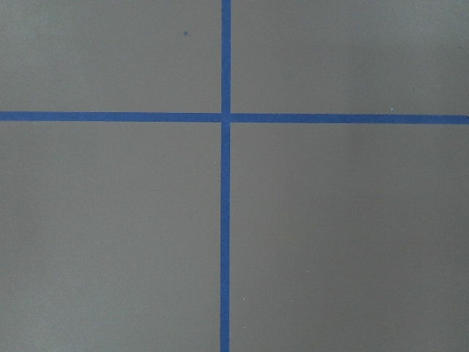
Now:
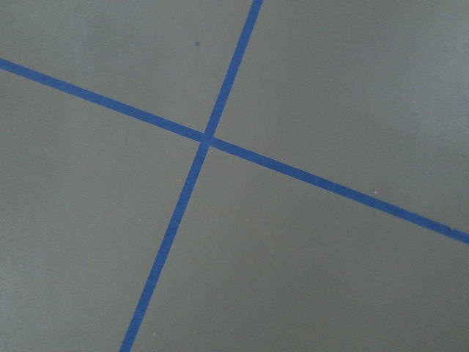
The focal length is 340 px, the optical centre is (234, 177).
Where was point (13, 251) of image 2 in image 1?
[98, 274]
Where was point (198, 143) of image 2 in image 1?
[219, 123]
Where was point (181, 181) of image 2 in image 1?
[217, 162]
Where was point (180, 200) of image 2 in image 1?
[223, 179]
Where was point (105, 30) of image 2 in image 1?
[99, 52]
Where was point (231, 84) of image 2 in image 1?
[229, 59]
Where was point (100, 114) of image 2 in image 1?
[124, 129]
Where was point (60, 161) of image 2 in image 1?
[106, 183]
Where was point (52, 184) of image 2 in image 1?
[107, 205]
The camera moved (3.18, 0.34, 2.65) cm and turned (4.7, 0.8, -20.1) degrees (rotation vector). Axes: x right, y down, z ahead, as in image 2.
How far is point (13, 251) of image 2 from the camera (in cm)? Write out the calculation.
Same point in image 1: (98, 274)
Lens distortion: small
With the camera's turn undone = (98, 274) rotated by (-4.7, -0.8, 20.1) degrees = (59, 249)
Parallax in x = 59 − 13 = 46 px
Pixels from centre = 59 − 234 = -175 px
Depth = (focal length × move right − pixels from centre × move ahead) ÷ parallax = (340 × 3.18 − (-175) × 2.65) ÷ 46 = (1081.2 − (-463.75)) ÷ 46 = 1544.95 ÷ 46 = 33.6 cm
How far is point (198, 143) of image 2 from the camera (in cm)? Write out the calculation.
Same point in image 1: (219, 123)
Lens distortion: small
With the camera's turn undone = (219, 123) rotated by (-4.7, -0.8, 20.1) degrees = (229, 148)
Parallax in x = 229 − 198 = 31 px
Pixels from centre = 229 − 234 = -5 px
Depth = (focal length × move right − pixels from centre × move ahead) ÷ parallax = (340 × 3.18 − (-5) × 2.65) ÷ 31 = (1081.2 − (-13.25)) ÷ 31 = 1094.45 ÷ 31 = 35.3 cm
